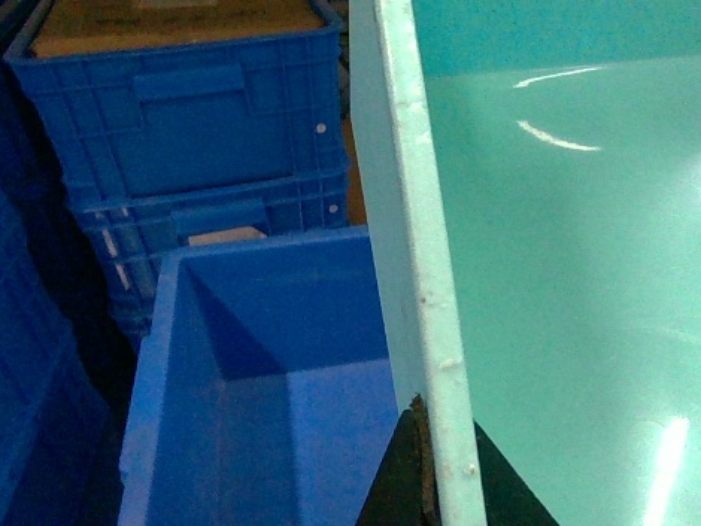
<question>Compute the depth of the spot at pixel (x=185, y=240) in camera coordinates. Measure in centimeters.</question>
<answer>~70.9 cm.</answer>
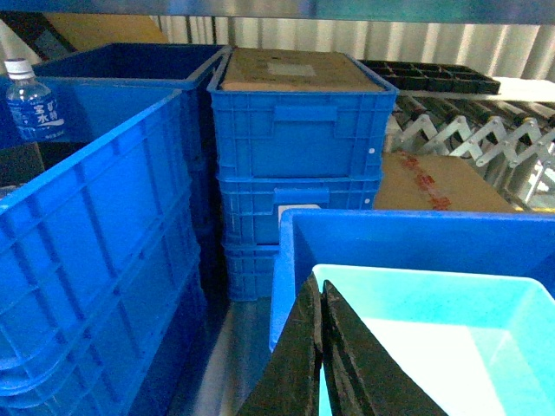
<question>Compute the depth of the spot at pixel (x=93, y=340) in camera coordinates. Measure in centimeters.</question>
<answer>~37.2 cm.</answer>
